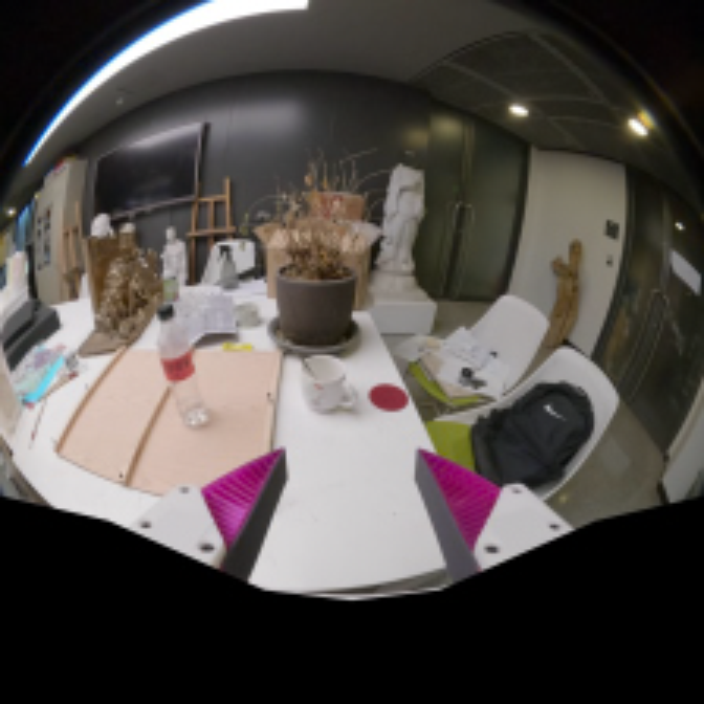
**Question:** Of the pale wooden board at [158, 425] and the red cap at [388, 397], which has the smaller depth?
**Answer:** The pale wooden board is closest.

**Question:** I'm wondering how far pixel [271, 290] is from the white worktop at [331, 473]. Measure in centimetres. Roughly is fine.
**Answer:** About 81cm, straight-line.

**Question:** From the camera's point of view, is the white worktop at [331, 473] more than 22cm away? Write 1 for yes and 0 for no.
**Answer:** 1

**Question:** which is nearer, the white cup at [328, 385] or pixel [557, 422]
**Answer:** I'd say the white cup at [328, 385].

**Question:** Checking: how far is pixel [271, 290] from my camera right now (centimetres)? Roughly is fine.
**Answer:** Maybe 104cm.

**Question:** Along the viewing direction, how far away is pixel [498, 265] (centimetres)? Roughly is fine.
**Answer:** Close to 338cm.

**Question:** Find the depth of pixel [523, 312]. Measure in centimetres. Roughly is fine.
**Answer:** Approximately 114cm.

